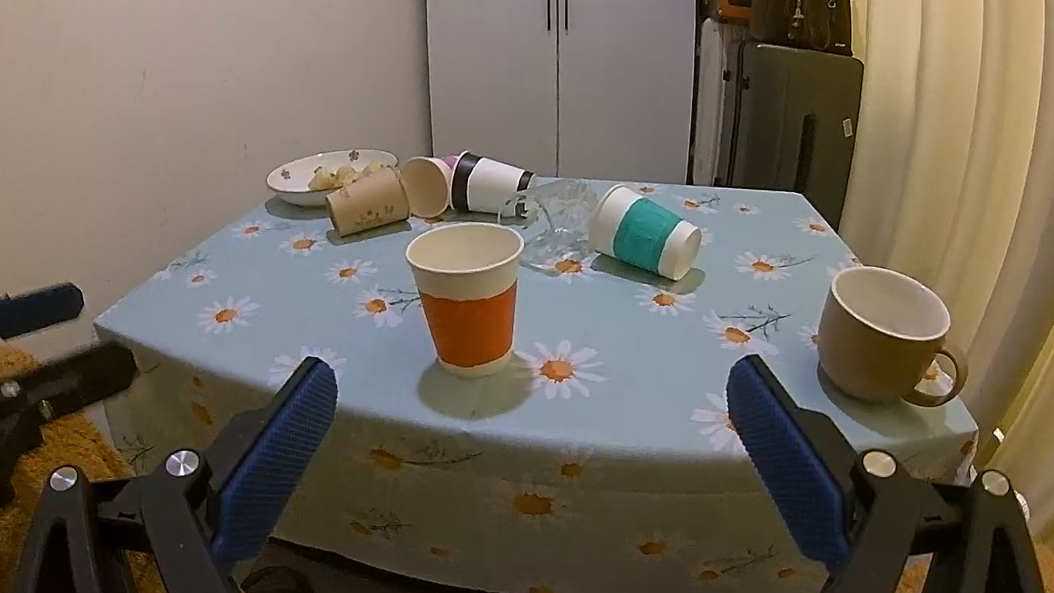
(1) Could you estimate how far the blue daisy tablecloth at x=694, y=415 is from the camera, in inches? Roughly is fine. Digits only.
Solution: 11
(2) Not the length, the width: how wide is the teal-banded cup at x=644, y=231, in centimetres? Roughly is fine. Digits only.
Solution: 6
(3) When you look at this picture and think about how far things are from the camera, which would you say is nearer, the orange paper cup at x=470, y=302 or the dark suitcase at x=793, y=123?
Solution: orange paper cup
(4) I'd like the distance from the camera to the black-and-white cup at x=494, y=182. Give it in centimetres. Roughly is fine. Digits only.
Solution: 57
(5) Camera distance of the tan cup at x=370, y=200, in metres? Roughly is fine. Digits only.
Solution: 0.53
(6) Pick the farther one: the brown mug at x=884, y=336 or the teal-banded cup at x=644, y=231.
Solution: teal-banded cup
